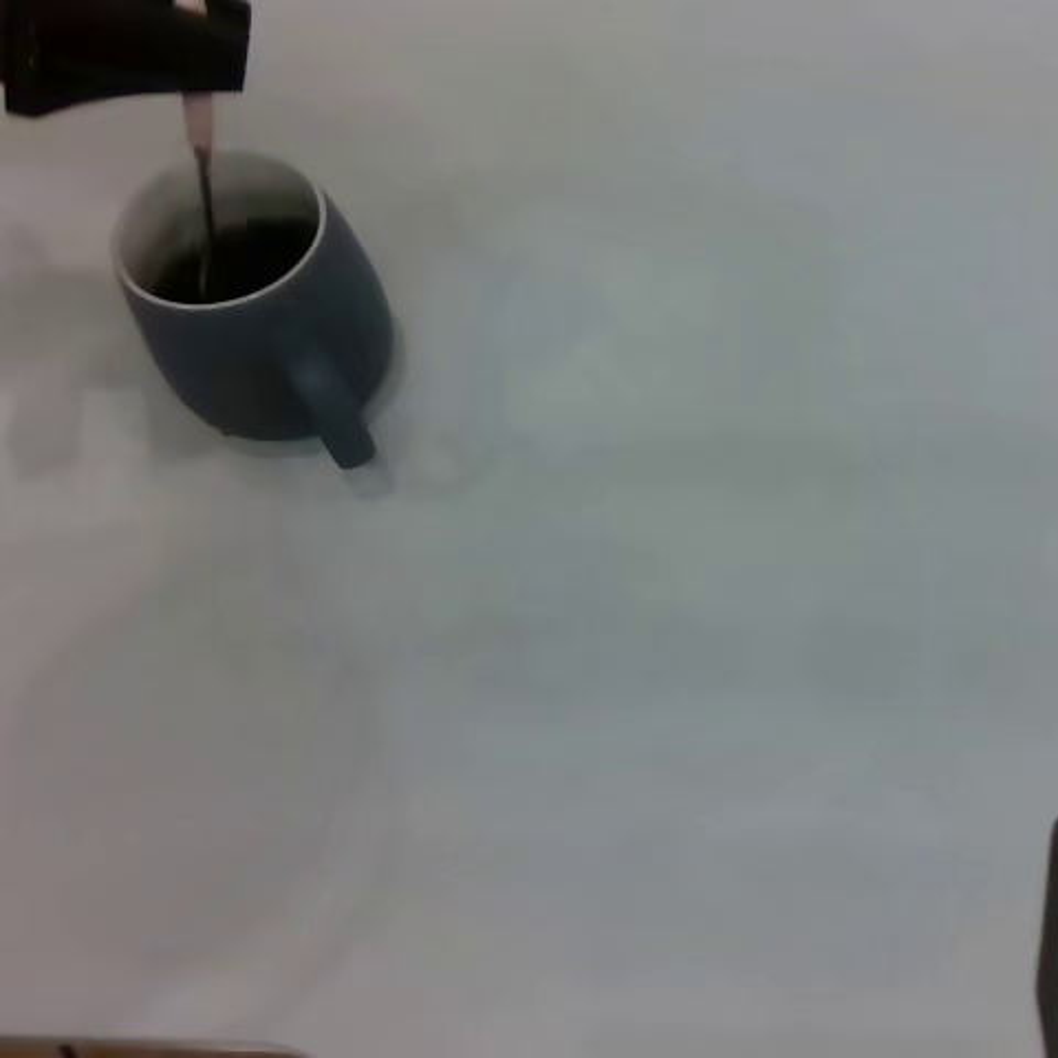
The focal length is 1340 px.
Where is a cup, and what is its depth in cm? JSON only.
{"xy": [287, 362], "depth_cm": 51.9}
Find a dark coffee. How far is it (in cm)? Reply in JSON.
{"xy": [256, 252], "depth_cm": 55.3}
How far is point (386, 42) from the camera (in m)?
0.686
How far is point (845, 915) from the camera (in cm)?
47.0
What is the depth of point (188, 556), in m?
0.541
